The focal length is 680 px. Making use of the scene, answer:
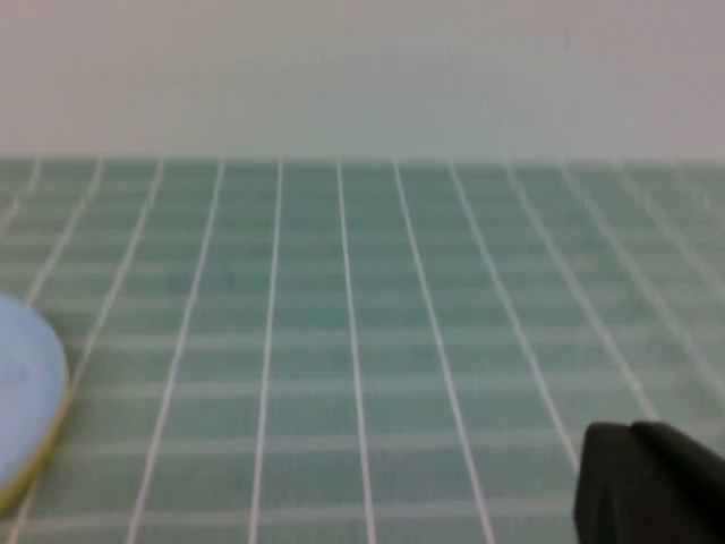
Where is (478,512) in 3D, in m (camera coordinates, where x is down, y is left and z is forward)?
(0.092, -0.049, 0.271)

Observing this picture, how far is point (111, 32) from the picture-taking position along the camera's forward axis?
0.454m

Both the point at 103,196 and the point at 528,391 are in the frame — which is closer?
the point at 528,391

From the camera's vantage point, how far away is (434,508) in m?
0.273

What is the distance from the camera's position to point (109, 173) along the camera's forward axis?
485 millimetres

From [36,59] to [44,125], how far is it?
0.154 ft

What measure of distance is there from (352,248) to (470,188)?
0.380 ft

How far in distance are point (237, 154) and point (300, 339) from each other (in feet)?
0.678

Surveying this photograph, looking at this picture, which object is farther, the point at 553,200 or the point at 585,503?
the point at 553,200

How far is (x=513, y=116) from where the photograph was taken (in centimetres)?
50.0

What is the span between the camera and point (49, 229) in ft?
1.403

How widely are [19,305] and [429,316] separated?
0.213 metres

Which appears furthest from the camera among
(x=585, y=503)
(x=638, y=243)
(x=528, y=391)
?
(x=638, y=243)

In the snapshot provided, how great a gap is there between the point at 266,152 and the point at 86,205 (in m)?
0.132

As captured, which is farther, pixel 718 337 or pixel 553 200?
pixel 553 200

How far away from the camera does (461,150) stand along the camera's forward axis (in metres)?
0.515

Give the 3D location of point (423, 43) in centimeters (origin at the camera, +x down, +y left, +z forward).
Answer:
(-16.0, -4.7, 46.4)

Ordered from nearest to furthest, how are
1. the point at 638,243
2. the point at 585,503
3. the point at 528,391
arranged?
the point at 585,503, the point at 528,391, the point at 638,243

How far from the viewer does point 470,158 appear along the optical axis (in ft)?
1.703

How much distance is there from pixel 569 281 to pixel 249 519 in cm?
23.1

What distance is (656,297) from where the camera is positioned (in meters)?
0.388

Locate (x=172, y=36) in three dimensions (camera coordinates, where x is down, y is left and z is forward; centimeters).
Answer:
(-16.2, 12.0, 45.8)

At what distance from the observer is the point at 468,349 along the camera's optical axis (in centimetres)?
35.1
